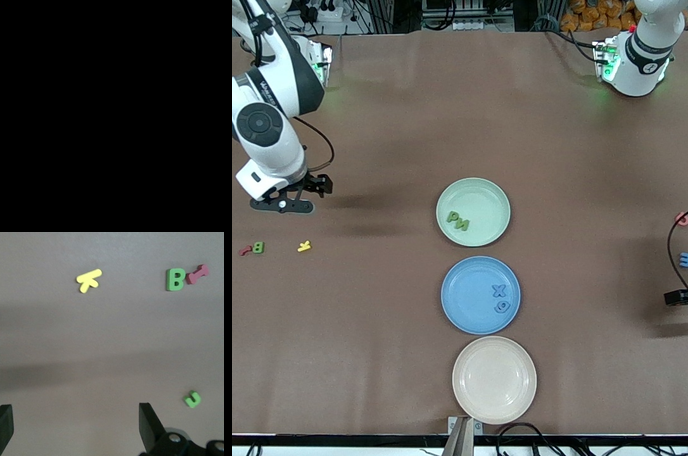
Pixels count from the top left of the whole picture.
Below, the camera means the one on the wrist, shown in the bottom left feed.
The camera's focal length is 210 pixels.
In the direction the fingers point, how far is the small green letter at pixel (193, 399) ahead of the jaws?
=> Looks like 19 cm.
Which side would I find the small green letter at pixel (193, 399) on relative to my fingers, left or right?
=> Right, no doubt.
